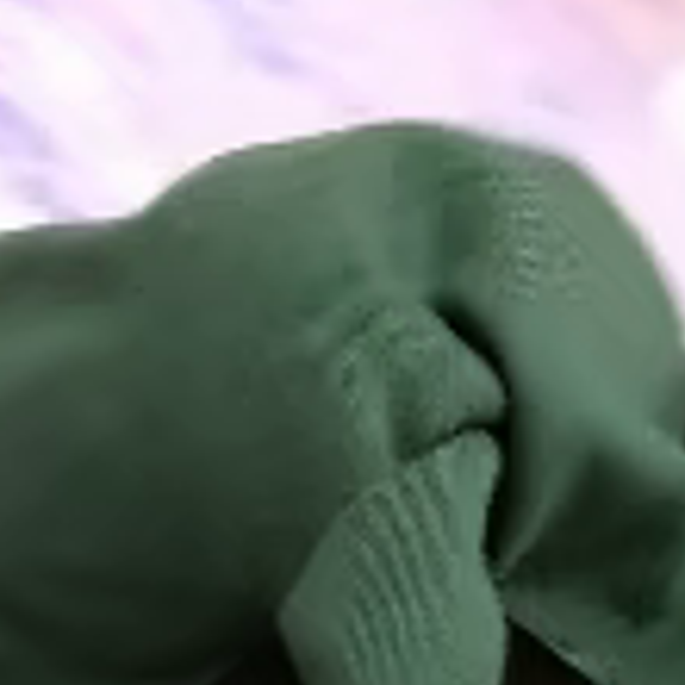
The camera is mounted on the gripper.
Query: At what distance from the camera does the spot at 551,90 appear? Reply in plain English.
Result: The spot at 551,90 sits about 589 millimeters away.
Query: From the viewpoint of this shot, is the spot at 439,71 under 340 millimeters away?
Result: Nope
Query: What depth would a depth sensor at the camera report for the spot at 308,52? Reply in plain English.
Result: I'd estimate 559 millimeters.
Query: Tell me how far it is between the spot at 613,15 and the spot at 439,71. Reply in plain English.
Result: Close to 89 millimeters.
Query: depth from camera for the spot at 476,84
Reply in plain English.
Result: The spot at 476,84 sits about 578 millimeters away.
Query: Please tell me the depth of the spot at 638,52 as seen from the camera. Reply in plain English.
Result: Maybe 611 millimeters.
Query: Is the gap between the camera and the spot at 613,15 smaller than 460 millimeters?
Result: Nope
